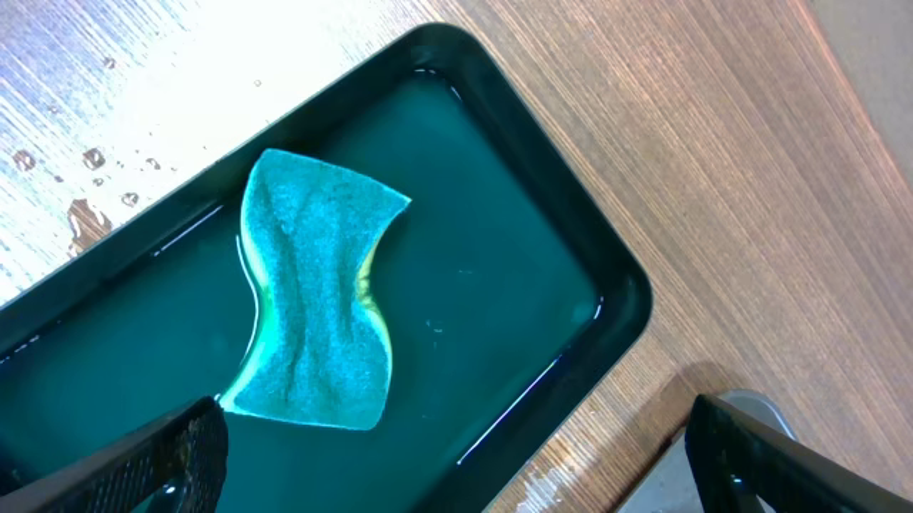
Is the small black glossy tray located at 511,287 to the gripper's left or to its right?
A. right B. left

A. right

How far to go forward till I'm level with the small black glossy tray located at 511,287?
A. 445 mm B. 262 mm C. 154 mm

C. 154 mm

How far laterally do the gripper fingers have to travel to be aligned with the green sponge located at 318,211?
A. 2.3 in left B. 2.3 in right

A. 2.3 in left

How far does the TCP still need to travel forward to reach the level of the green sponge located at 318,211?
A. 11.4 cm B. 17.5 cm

A. 11.4 cm

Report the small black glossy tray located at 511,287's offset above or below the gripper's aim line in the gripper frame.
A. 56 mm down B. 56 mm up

A. 56 mm down

